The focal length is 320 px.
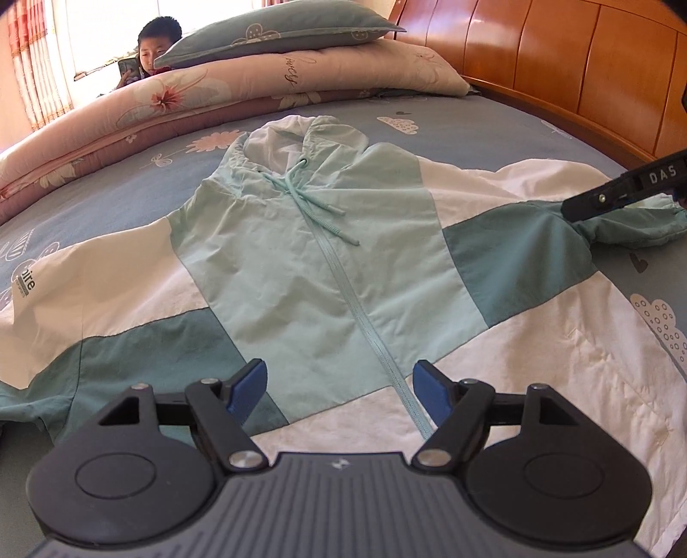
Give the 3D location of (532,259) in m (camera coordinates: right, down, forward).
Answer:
(0.184, -0.029, 0.267)

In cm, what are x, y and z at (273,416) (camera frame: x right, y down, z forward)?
(-4.3, 8.1, 19.1)

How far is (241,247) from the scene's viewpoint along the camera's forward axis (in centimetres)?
28.7

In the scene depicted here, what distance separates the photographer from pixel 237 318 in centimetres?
24.0

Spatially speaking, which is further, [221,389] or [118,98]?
[118,98]

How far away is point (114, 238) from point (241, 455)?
30.1cm

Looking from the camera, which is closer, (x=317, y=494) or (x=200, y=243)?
(x=317, y=494)

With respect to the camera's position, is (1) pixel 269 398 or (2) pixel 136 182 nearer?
(1) pixel 269 398

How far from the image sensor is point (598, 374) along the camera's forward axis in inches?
7.50

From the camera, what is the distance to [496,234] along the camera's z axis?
0.291 m

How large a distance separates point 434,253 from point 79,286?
0.338 metres

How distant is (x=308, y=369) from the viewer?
0.699ft

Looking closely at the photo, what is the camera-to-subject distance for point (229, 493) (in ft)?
0.161

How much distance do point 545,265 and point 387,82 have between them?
2.573 ft

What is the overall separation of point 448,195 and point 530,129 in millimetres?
575

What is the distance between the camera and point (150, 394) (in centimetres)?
8.0

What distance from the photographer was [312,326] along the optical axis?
0.237 m
